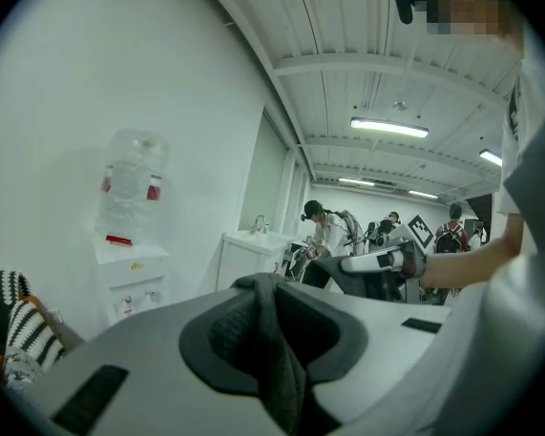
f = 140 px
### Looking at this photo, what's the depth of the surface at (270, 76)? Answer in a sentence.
In camera coordinates, the surface at (270, 76) has a depth of 123 cm.

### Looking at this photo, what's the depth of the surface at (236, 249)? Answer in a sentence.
In camera coordinates, the surface at (236, 249) has a depth of 129 cm.

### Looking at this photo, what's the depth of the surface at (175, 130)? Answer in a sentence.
In camera coordinates, the surface at (175, 130) has a depth of 68 cm.

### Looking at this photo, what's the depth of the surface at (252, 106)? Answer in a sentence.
In camera coordinates, the surface at (252, 106) has a depth of 129 cm.

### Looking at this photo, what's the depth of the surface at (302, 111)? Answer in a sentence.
In camera coordinates, the surface at (302, 111) has a depth of 208 cm.

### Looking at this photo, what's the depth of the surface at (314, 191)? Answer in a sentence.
In camera coordinates, the surface at (314, 191) has a depth of 487 cm.

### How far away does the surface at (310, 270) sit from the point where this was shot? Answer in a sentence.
The surface at (310, 270) sits 23 cm from the camera.

